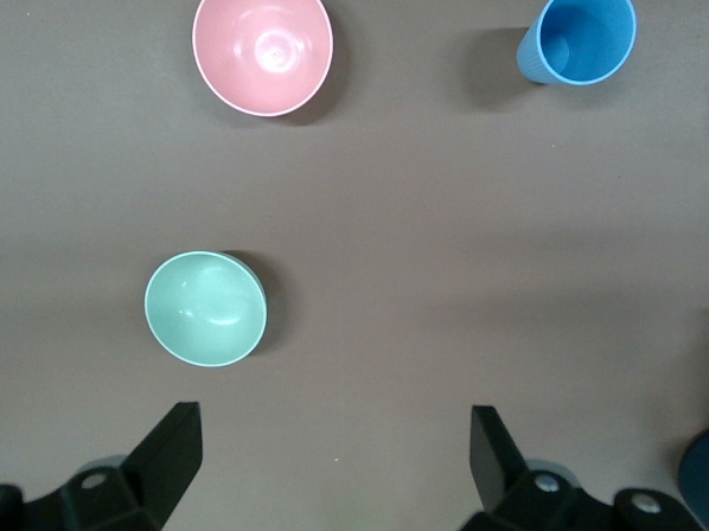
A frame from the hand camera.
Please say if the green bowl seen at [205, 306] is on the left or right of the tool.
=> Pretty sure it's left.
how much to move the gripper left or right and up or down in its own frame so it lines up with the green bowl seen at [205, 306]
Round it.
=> Move the gripper 7 inches to the left and 2 inches down.
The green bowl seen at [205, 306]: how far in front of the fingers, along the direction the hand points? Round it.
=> 15 inches or so.
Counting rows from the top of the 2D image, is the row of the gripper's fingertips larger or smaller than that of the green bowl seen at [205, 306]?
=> The row number is larger for the gripper's fingertips.
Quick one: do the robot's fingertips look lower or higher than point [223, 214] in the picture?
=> The robot's fingertips are lower in the picture.
